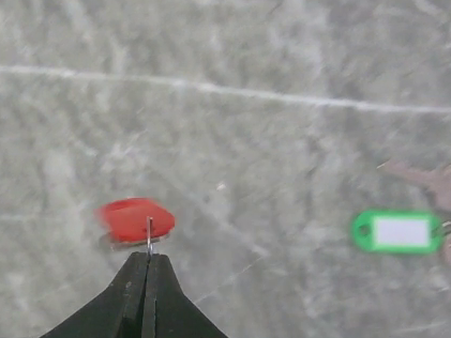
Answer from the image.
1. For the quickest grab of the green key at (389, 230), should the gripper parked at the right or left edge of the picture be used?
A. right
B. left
A. right
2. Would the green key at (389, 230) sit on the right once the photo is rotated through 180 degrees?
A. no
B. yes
A. no
